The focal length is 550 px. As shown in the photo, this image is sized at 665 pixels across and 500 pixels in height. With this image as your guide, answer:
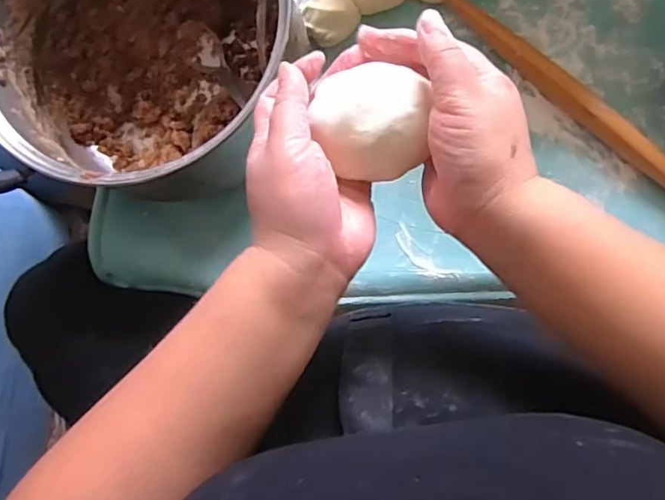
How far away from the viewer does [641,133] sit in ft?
1.59

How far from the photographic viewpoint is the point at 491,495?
0.653 feet

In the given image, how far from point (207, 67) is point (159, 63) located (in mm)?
49

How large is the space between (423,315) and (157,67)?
359 millimetres

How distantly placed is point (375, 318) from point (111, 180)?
0.706 feet

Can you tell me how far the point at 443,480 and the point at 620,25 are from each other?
47.1cm

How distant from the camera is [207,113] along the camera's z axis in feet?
1.74

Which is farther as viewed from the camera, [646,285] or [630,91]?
[630,91]

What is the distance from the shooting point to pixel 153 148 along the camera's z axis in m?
0.55

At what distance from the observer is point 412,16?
527mm

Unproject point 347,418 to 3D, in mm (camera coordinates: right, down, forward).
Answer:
(9, 92, 313)

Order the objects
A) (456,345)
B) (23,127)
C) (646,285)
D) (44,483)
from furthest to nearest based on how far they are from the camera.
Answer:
(23,127)
(456,345)
(44,483)
(646,285)

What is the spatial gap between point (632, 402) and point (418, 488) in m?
0.15

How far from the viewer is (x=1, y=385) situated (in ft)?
2.24

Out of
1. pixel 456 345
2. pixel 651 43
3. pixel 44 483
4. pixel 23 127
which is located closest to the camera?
pixel 44 483

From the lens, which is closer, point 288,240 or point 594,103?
point 288,240

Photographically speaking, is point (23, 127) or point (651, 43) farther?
point (651, 43)

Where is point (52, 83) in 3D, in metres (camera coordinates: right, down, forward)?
(-0.264, -0.159, 0.523)

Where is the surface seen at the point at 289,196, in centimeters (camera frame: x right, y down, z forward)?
(-2.1, -2.7, 26.9)

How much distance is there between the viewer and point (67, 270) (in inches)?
23.56

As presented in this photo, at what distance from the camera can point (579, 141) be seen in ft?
1.63

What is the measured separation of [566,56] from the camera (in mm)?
501
